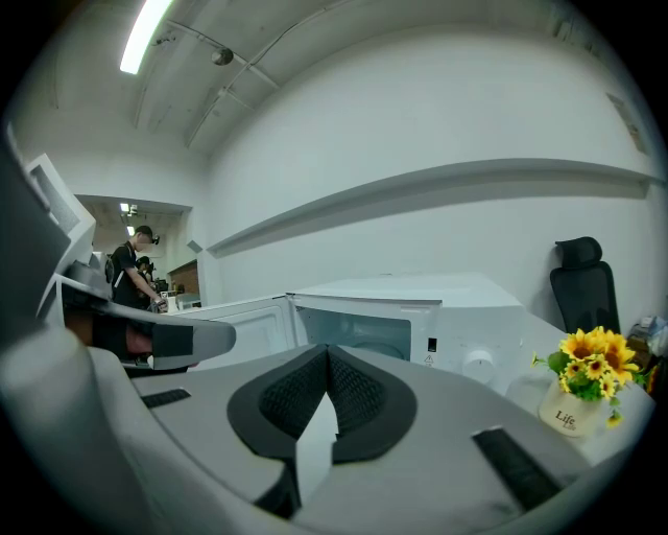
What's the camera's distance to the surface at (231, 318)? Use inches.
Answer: 11.4in
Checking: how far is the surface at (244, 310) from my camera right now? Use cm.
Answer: 31.1cm
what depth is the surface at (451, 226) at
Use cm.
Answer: 71.1cm
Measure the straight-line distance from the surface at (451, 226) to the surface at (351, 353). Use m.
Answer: 0.921m
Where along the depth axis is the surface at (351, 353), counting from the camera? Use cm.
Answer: 9.1cm
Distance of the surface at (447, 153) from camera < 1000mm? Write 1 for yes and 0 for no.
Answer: 1
